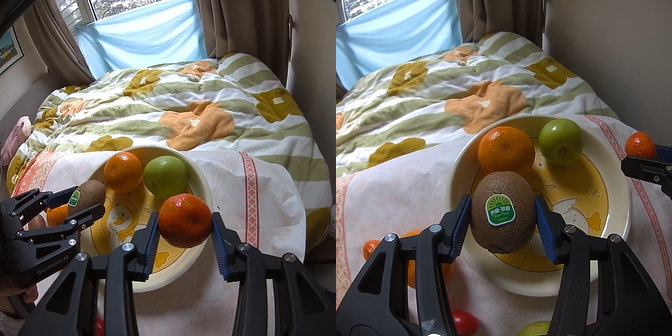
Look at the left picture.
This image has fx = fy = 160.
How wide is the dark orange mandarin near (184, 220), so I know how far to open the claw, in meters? Approx. 0.036 m.
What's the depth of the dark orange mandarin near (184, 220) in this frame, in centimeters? Approx. 9.6 cm.
